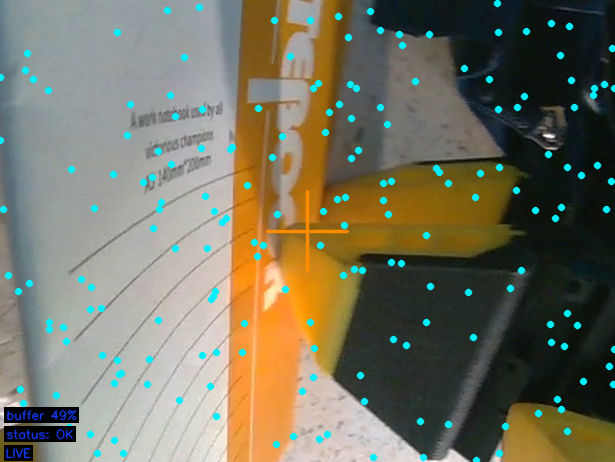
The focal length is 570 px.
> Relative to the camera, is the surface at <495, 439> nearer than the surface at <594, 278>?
No.
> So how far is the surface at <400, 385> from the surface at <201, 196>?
The distance from the surface at <400, 385> to the surface at <201, 196> is 2.7 inches.
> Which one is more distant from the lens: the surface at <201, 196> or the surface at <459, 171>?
Ranking the surface at <201, 196> and the surface at <459, 171> by depth, the farther comes out as the surface at <459, 171>.
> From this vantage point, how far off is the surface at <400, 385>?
In this image, the depth of the surface at <400, 385> is roughly 5.4 inches.
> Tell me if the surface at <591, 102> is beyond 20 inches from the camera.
No.
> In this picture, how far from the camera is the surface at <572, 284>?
The depth of the surface at <572, 284> is 4.6 inches.
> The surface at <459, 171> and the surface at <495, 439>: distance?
The real-world distance between the surface at <459, 171> and the surface at <495, 439> is approximately 3.2 inches.
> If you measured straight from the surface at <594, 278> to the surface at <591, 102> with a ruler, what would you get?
The distance from the surface at <594, 278> to the surface at <591, 102> is 4.7 inches.
